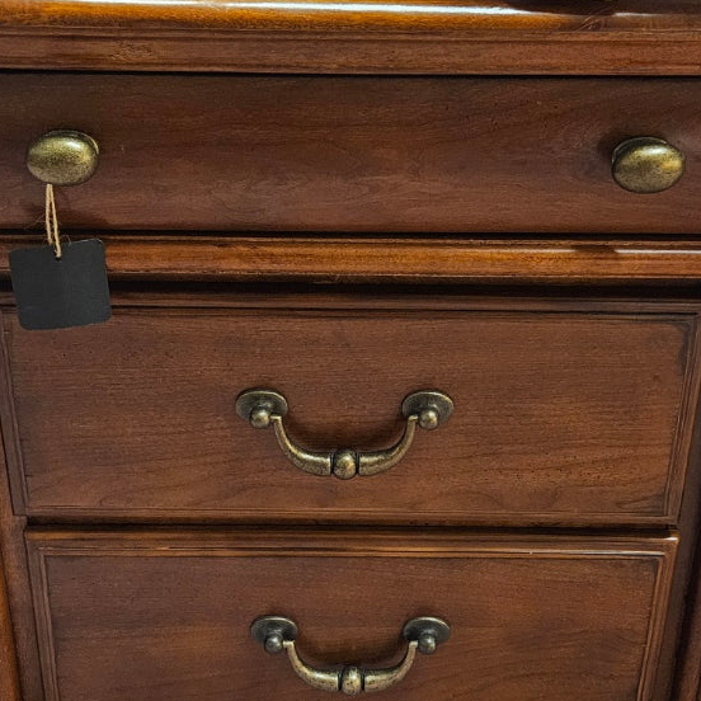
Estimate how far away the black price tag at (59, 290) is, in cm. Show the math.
Endpoints: (13, 291), (107, 279)
Real span ≈ 5.6 cm
Span in the image = sqrt((107 - 13)^2 + (291 - 279)^2) = 95 px
Focal length ≈ 1210 px
Distance = focal length * real span / span in the image = 1210 * 5.6 / 95 = 71.3 cm
